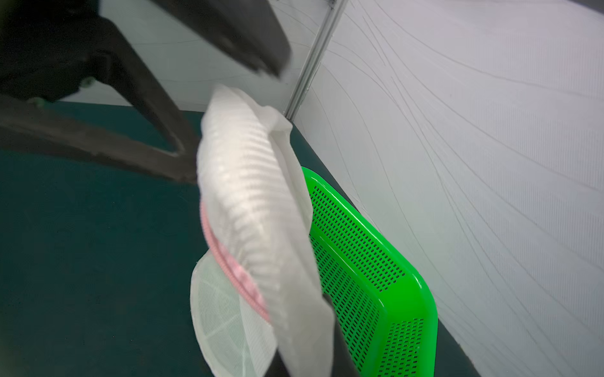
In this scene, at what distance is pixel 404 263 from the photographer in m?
0.424

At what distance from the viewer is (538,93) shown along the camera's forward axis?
1.164 feet

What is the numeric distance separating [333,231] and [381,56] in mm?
427

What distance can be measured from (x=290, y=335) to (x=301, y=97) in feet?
2.481

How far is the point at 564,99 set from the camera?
33.6cm

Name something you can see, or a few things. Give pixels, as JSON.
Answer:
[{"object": "laundry bag", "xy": [246, 203]}]

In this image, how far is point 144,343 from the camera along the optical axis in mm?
273

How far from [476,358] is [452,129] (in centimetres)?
48.4

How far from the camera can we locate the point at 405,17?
49.0 cm

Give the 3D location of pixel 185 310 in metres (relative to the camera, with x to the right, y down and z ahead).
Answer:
(-0.163, 0.160, 0.311)

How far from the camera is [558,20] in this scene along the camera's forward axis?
12.82 inches

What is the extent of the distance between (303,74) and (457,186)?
1.730 feet

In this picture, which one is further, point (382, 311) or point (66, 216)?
point (382, 311)

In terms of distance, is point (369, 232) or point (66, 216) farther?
point (369, 232)

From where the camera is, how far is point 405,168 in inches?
21.22

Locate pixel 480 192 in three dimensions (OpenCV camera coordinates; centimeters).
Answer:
(37.4, 0.7, 44.0)

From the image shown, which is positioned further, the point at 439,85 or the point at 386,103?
the point at 386,103

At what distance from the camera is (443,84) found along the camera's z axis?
1.481ft
